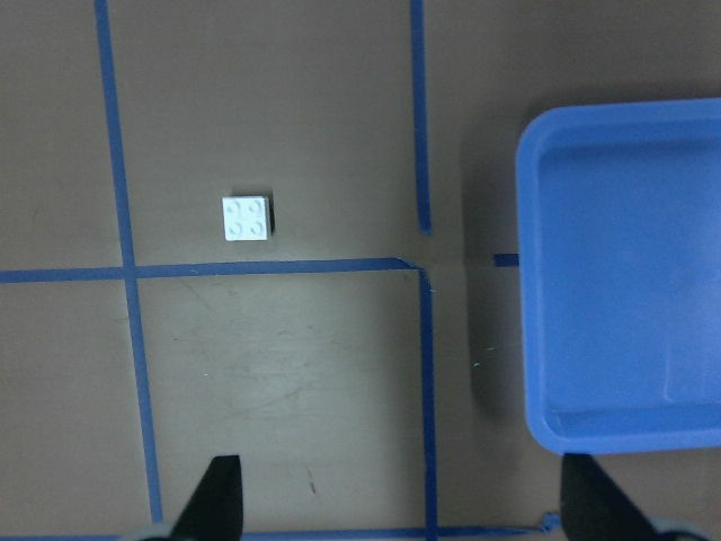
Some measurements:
Query: how far r the fingers from the blue tray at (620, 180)
(in centimetres) No need to be exact.
Result: 34
